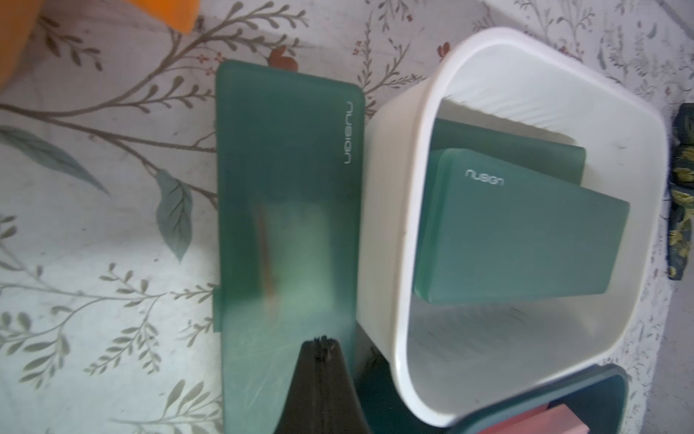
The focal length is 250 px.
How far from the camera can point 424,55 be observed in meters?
0.164

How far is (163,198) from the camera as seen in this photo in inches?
4.26

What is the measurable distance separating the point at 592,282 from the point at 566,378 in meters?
0.069

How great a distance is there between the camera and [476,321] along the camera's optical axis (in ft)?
0.641

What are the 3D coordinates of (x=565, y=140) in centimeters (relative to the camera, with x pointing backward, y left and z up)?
(-21.6, -17.5, 5.8)

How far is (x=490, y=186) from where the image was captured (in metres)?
0.129

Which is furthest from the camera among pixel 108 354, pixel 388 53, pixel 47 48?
pixel 388 53

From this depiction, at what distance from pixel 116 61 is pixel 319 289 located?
0.424ft

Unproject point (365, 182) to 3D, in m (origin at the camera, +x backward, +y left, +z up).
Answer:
(-0.132, -0.009, 0.017)

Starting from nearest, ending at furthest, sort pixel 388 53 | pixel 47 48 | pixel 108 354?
1. pixel 47 48
2. pixel 108 354
3. pixel 388 53

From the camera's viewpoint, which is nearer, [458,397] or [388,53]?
[458,397]

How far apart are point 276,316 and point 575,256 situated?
0.196 meters

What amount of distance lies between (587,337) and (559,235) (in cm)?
9.0

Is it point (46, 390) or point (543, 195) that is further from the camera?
point (543, 195)

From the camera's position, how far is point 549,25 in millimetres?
211

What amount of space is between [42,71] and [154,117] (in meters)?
0.038

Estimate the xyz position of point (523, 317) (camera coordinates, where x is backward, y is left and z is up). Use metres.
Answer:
(-0.210, -0.138, -0.074)

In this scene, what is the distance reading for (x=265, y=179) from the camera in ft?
0.358

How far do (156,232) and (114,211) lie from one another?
0.018m

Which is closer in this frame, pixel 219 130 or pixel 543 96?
pixel 219 130

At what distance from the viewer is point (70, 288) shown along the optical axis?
97 mm

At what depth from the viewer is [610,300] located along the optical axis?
0.210 meters

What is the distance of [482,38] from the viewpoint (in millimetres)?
102
